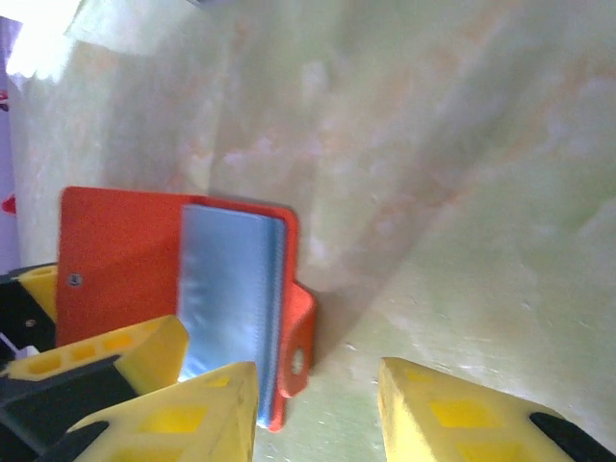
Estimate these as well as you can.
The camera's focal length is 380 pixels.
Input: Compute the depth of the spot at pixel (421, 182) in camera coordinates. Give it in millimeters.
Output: about 119 mm
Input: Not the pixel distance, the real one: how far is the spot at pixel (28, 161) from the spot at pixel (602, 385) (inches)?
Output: about 23.6 in
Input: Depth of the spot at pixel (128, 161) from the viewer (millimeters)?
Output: about 269 mm
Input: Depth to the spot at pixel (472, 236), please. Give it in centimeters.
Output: about 10.9 cm
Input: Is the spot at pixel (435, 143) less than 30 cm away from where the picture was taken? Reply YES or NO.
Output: YES
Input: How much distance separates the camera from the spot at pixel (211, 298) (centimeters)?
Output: about 18.1 cm
